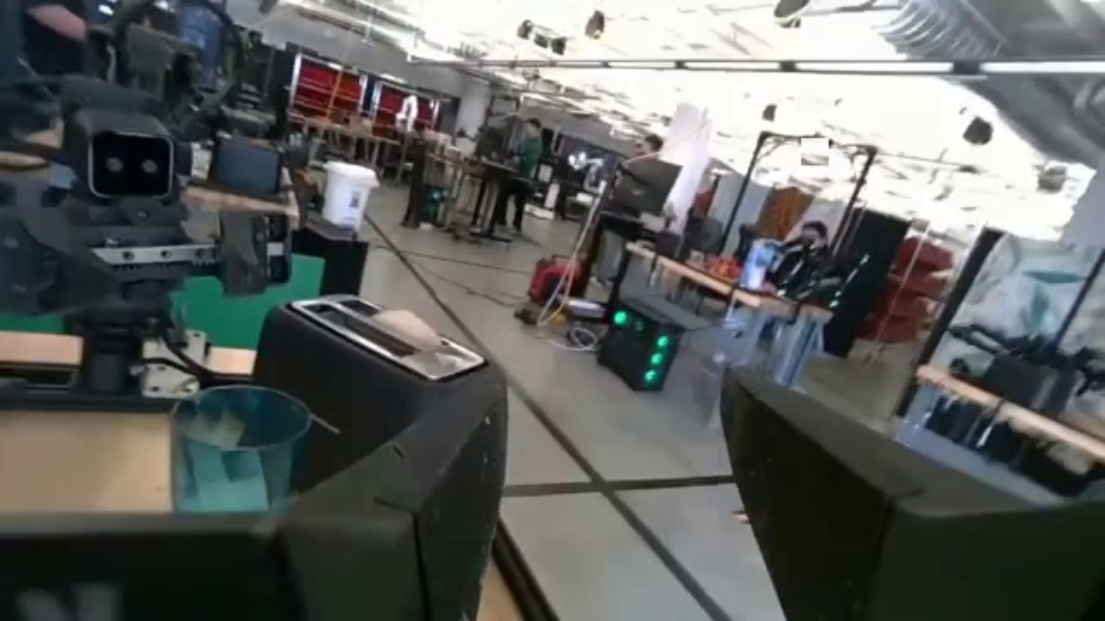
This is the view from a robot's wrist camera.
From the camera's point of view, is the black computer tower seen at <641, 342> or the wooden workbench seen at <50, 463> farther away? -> black computer tower
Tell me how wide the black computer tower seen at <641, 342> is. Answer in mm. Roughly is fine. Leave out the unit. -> 484
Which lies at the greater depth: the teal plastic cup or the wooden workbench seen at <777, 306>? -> wooden workbench
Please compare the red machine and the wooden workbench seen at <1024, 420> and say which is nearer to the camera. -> wooden workbench
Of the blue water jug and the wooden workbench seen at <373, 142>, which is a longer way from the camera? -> wooden workbench
